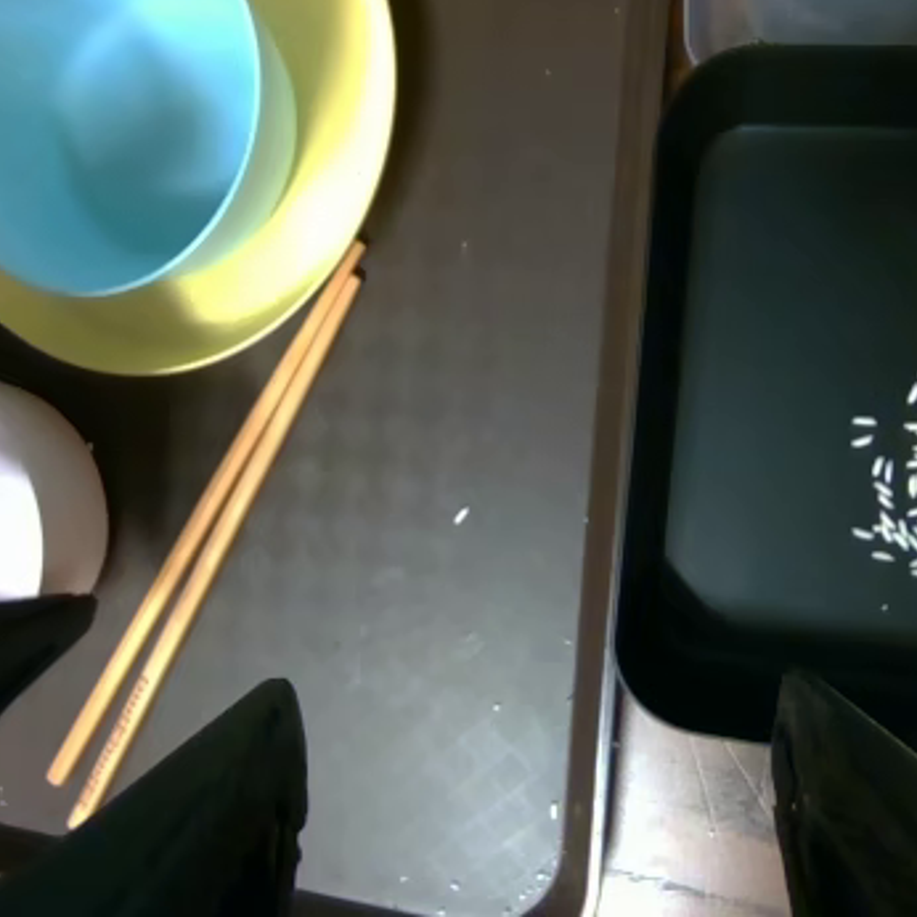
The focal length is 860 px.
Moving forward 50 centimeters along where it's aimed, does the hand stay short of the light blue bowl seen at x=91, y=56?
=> No
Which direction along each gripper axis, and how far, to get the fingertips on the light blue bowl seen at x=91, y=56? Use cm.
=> Shift 15.4 centimeters left, 6.8 centimeters up and 25.7 centimeters forward.
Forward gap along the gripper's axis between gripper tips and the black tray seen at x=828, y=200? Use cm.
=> Still 19.1 centimeters.
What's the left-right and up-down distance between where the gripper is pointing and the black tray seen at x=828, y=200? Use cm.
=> Go 9.0 centimeters right and 2.9 centimeters up.
